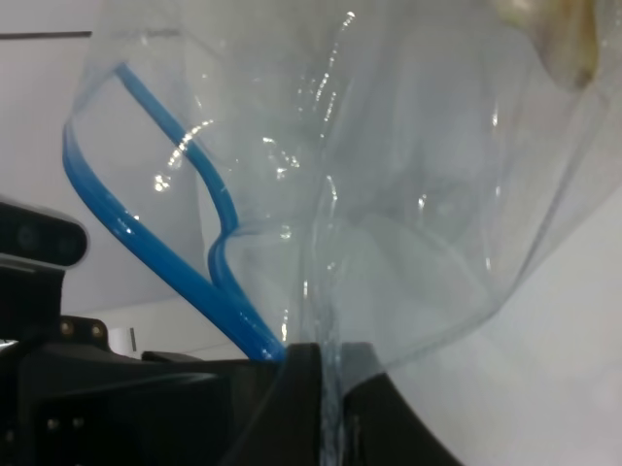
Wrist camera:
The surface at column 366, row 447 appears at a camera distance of 0.083 metres.
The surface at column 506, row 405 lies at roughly 0.255 metres from the camera.
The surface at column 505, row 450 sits 0.260 metres from the camera.
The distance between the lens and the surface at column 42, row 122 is 0.711 metres.
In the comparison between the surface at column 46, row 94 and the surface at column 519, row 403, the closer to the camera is the surface at column 519, row 403.
